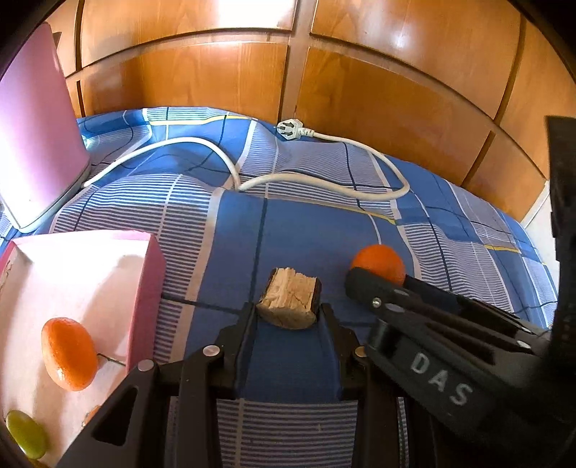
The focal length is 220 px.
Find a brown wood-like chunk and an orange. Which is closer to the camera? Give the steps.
Brown wood-like chunk: at (290, 304), depth ≈ 10.8 cm
Orange: at (380, 263), depth ≈ 12.9 cm
Depths: 10.8 < 12.9
Closer: brown wood-like chunk
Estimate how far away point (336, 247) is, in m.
0.165
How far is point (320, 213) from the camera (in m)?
0.180
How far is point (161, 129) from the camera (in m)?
0.251
